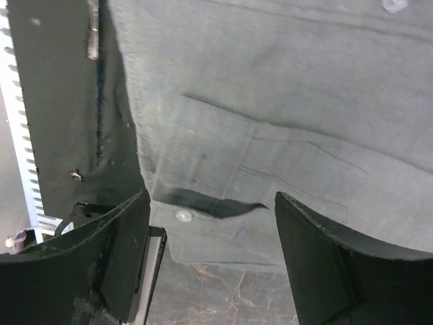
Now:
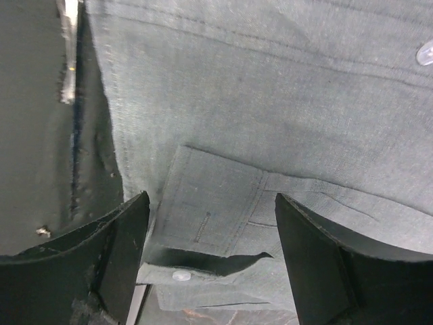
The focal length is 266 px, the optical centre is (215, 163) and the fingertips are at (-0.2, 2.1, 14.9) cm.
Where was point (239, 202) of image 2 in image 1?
[231, 148]
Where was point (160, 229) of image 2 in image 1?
[164, 167]
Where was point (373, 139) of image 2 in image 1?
[352, 87]
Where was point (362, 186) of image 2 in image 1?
[347, 136]
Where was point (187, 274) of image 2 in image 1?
[188, 214]
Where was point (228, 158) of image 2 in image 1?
[220, 107]
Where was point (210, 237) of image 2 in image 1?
[206, 179]
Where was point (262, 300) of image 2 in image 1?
[266, 261]
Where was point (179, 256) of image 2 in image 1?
[180, 193]
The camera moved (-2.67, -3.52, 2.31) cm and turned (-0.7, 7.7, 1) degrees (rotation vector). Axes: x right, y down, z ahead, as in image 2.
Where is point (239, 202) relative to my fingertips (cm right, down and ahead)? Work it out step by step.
Match in image 1: (231, 148)
Lens distortion: small
Corrected for the turn = (231, 148) rotated by (0.7, -7.7, -1) degrees = (195, 145)
Shift in y = 145 - 202 = -57 px
Pixels from centre = 145 - 163 = -18 px
Depth = (focal length * move down - pixels from centre * move ahead) / shift = (266 * (-3.52) - (-18) * 2.31) / (-57) = (-936.32 - (-41.58)) / (-57) = -894.74 / (-57) = 15.7 cm
Right of the camera = (x - centre x) * depth / focal length = (239 - 215) * 15.7 / 266 = 1.4 cm
Down from the camera = (y - centre y) * depth / focal length = (202 - 163) * 15.7 / 266 = 2.3 cm
Offset = (right, down, depth) - fingertips = (1.4, 2.3, 15.7) - (-0.2, 2.1, 14.9) = (1.6, 0.2, 0.8) cm
Between the fingers? yes
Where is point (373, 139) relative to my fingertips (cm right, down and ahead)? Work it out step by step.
Match in image 1: (352, 87)
Lens distortion: small
Corrected for the turn = (352, 87) rotated by (0.7, -7.7, -1) degrees = (309, 86)
Shift in x = 309 - 373 = -64 px
Pixels from centre = 309 - 215 = 94 px
Depth = (focal length * move right - pixels from centre * move ahead) / shift = (266 * (-2.67) - 94 * 2.31) / (-64) = (-710.22 - 217.14) / (-64) = -927.36 / (-64) = 14.5 cm
Right of the camera ≈ 8.8 cm
Down from the camera ≈ -1.3 cm
Offset = (right, down, depth) - fingertips = (8.8, -1.3, 14.5) - (-0.2, 2.1, 14.9) = (9.0, -3.4, -0.4) cm
Between the fingers? no
